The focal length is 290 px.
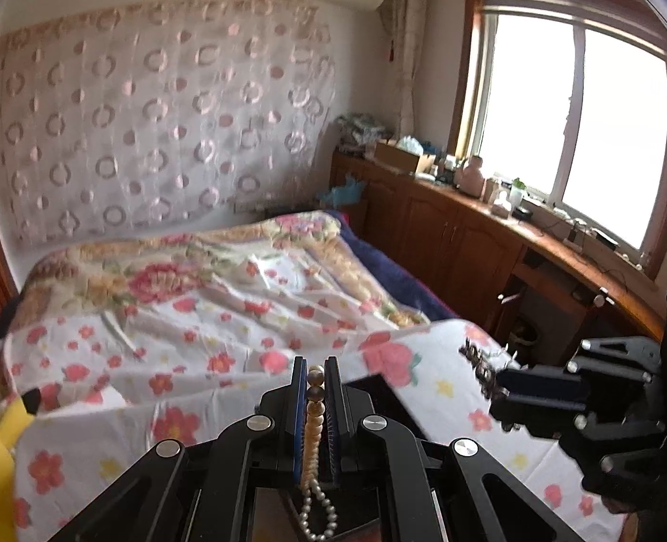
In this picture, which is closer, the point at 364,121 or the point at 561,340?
the point at 561,340

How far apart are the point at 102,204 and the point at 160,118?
63.4 cm

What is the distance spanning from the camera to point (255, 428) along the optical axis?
0.073m

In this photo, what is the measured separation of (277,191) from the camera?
2009 millimetres

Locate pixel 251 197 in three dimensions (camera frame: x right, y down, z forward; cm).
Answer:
(-56.2, -52.0, 194.9)

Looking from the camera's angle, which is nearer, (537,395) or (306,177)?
(537,395)

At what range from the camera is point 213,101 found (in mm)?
1464

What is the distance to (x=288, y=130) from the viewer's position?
1.820 metres

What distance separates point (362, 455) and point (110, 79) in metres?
1.947

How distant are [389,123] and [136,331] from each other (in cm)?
209.3

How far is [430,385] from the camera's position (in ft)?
1.095

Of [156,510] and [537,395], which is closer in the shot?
[156,510]

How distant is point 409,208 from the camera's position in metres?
1.643

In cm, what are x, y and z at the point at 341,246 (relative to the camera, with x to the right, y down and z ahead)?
(3.2, -9.8, 119.1)

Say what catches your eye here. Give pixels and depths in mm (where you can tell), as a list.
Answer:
- open black jewelry box (386, 405): 252 mm
- wooden cabinet (460, 255): 1408 mm
- pearl necklace (317, 517)
- floral sheet (221, 331): 707 mm

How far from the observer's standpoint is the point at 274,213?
201.9 centimetres

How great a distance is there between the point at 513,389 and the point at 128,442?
326mm

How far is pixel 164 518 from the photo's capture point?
38 mm
